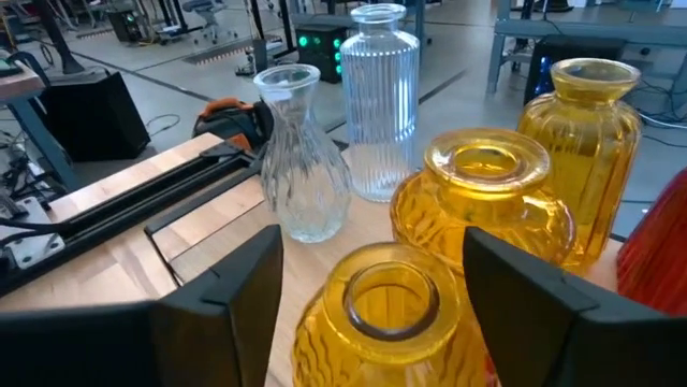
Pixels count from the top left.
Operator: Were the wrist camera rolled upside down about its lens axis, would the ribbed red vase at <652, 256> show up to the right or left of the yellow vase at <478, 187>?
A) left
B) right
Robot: A)
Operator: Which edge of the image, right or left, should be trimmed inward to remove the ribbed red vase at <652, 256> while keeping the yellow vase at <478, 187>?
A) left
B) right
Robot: B)
